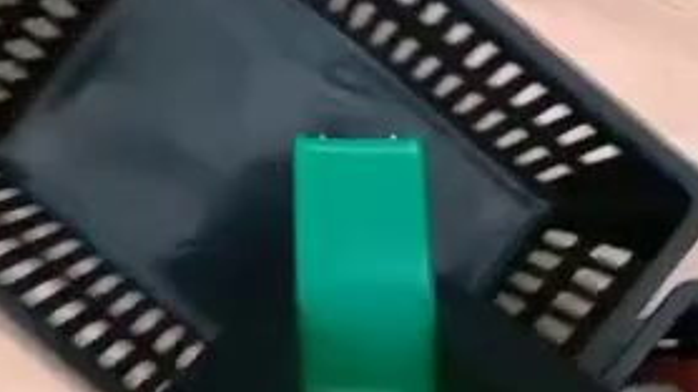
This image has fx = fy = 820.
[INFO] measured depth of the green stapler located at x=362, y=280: 0.100 m
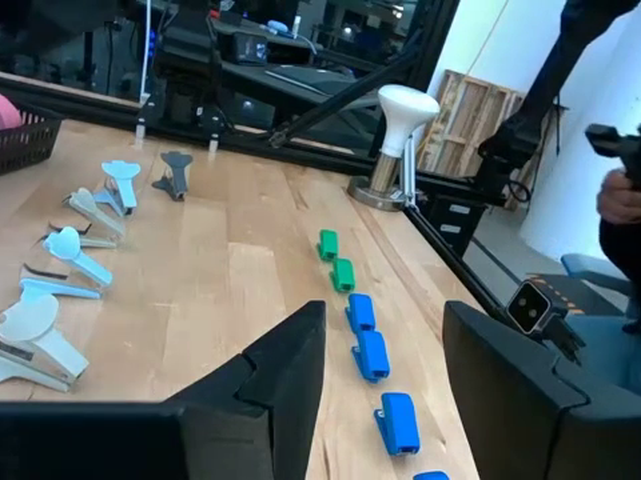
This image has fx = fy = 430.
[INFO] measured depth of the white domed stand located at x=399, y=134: 0.659 m
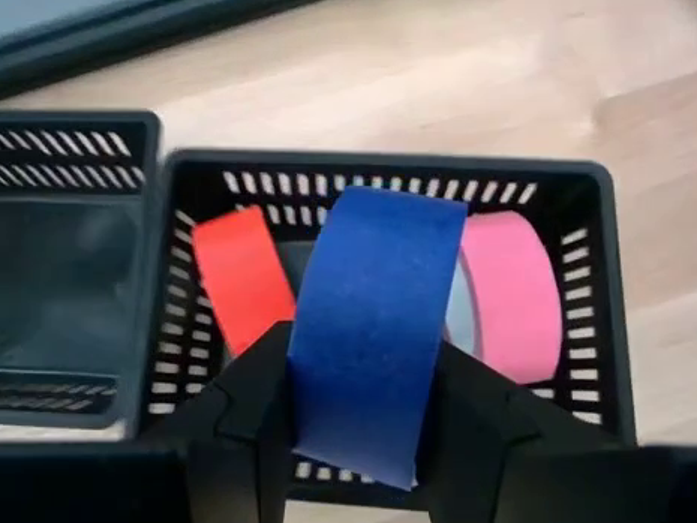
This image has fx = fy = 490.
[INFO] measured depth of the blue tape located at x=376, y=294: 0.081 m
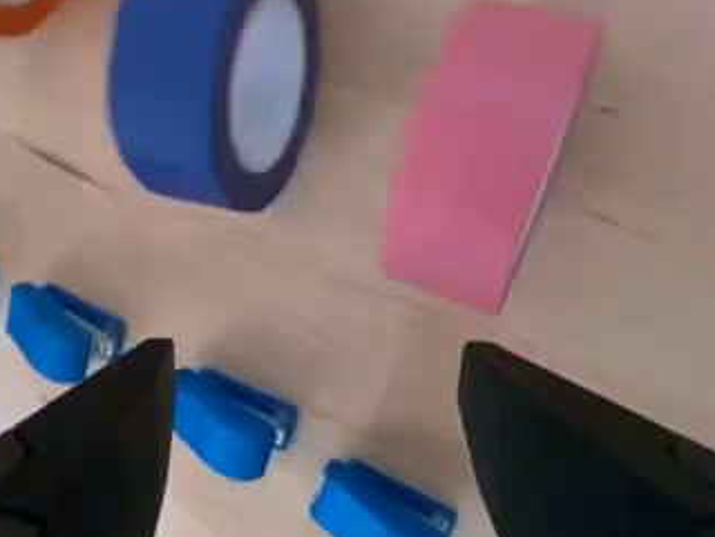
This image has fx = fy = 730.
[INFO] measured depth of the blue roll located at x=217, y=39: 0.136 m
